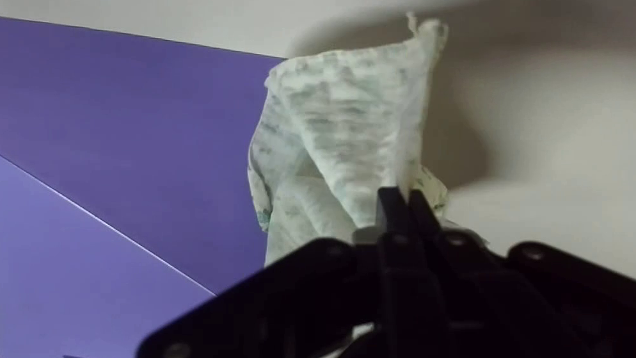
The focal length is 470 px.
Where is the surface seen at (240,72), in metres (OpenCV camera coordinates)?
(-0.059, -0.081, 0.356)

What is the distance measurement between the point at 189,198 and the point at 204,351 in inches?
12.50

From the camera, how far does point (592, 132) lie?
35.3cm

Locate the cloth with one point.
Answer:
(354, 107)

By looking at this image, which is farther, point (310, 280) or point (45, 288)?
point (45, 288)

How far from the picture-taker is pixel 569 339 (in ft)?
0.276

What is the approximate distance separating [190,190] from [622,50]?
34.3 centimetres

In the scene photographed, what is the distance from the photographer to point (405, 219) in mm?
142

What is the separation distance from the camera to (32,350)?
451mm

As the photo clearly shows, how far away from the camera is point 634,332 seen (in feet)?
0.333

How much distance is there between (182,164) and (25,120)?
13.2cm

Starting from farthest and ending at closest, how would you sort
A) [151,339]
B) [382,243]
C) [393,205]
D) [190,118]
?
[190,118], [393,205], [382,243], [151,339]

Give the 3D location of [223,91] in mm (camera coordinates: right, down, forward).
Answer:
(-73, -68, 361)

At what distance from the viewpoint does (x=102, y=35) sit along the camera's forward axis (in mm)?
354

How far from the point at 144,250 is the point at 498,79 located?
0.321 metres

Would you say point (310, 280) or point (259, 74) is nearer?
point (310, 280)

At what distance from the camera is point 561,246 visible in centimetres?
38.3

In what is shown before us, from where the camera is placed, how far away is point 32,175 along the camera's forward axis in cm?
39.5
